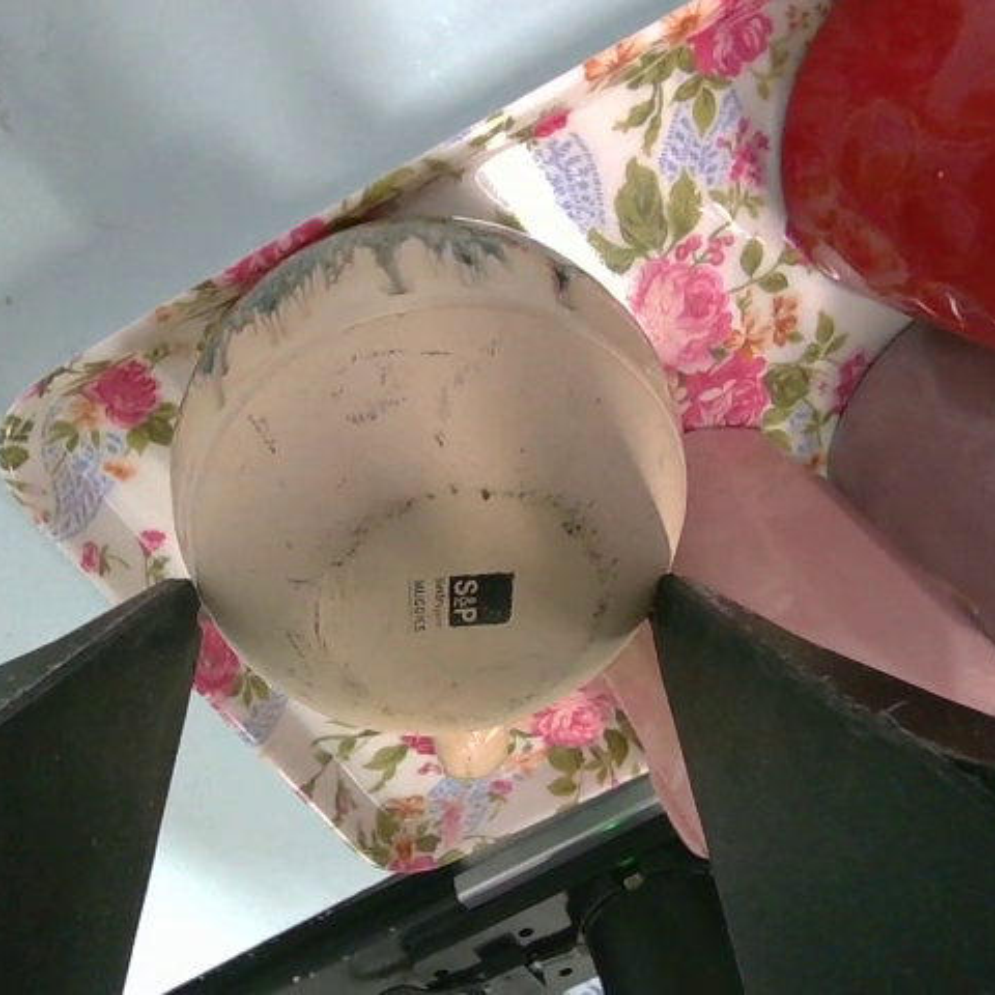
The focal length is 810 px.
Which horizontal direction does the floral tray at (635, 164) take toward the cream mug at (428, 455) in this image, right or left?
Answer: left
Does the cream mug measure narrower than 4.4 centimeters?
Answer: no
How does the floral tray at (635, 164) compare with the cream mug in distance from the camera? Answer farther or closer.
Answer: farther
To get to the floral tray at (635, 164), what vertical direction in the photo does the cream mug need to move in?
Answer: up
